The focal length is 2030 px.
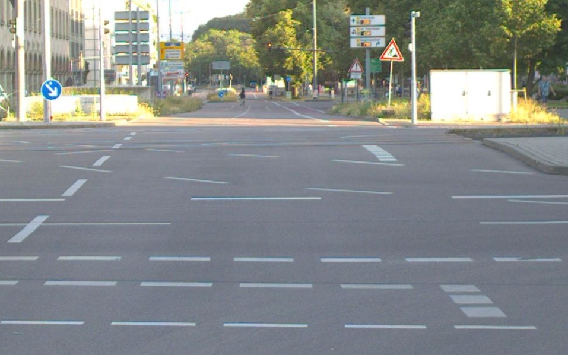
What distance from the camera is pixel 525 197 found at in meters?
22.9

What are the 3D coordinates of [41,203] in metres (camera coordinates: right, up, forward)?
(-2.67, -0.29, 22.37)

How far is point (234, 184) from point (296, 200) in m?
2.80

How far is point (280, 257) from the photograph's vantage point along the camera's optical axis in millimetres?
16723

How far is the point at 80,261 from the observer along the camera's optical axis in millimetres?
16277

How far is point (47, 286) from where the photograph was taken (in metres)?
14.5

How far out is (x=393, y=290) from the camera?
47.5ft

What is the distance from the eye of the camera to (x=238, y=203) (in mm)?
22320

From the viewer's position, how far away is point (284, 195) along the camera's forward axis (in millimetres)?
23699

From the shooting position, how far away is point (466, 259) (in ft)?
54.3

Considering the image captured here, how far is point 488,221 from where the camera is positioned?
19.9m

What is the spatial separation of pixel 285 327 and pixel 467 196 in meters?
10.9

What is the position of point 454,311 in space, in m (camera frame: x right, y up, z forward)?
(1.11, -0.86, 13.25)

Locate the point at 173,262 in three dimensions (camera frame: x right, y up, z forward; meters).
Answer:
(-0.89, -0.67, 16.24)
